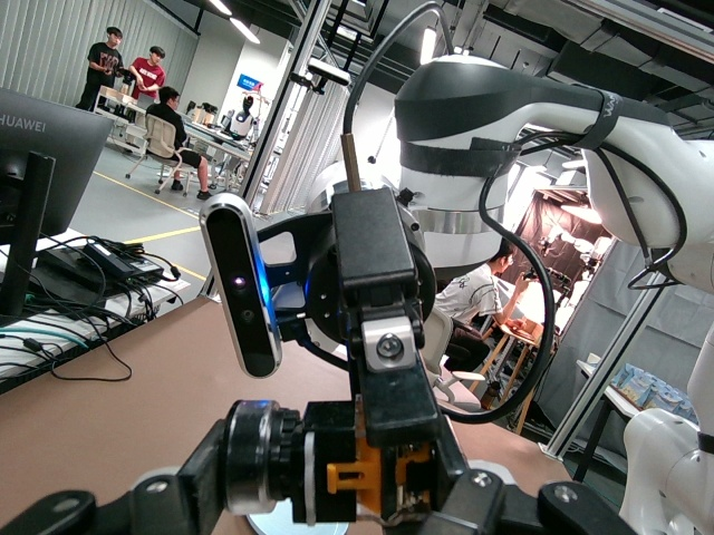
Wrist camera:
Between the spot at (55, 244) and the spot at (594, 152), the one closer to the camera is the spot at (594, 152).
In camera coordinates, the spot at (136, 430) has a depth of 0.711m.
Seen from the camera, of the spot at (388, 437) and the spot at (95, 127) the further one is the spot at (95, 127).
